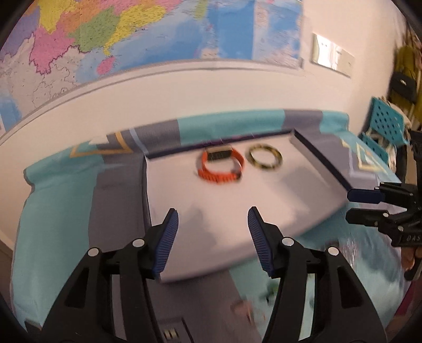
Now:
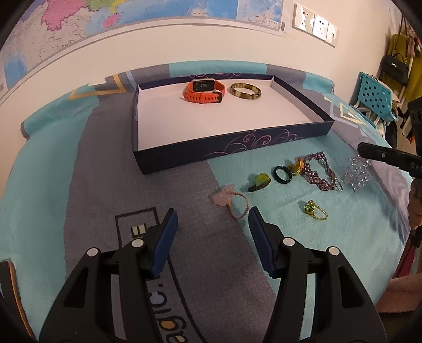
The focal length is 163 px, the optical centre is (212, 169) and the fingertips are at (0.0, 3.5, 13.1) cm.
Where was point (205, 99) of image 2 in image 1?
[223, 180]
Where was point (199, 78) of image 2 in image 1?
[214, 146]
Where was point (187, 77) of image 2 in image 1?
[200, 144]
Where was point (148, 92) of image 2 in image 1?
[157, 164]
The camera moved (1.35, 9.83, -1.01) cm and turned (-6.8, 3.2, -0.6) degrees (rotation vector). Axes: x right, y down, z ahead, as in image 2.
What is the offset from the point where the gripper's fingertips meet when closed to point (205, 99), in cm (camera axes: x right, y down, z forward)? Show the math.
Same point in image 1: (223, 180)
Lens distortion: too large to triangulate
Estimated depth ~ 23.9 cm
Right of the camera ~ -1.0 cm
Down from the camera ~ -11.1 cm
From the fingertips = (right, down, depth) - fingertips = (-1.0, -11.1, 23.9) - (0.0, 3.5, 13.1) = (-1.0, -14.6, 10.8) cm
Is that point where the fingertips would close? no
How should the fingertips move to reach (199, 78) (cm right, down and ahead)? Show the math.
Same point in image 1: (214, 146)
Lens distortion: too large to triangulate
Estimated depth ~ 27.0 cm
Right of the camera ~ -2.3 cm
Down from the camera ~ -17.1 cm
From the fingertips = (right, down, depth) - fingertips = (-2.3, -17.1, 27.0) - (0.0, 3.5, 13.1) = (-2.3, -20.6, 13.9) cm
Is that point where the fingertips would close? no
